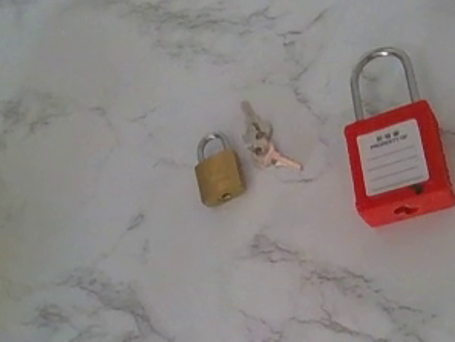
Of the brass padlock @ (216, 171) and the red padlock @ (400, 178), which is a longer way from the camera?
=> brass padlock
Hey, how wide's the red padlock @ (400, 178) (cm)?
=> 3.9
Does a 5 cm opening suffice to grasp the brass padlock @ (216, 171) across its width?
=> Yes.
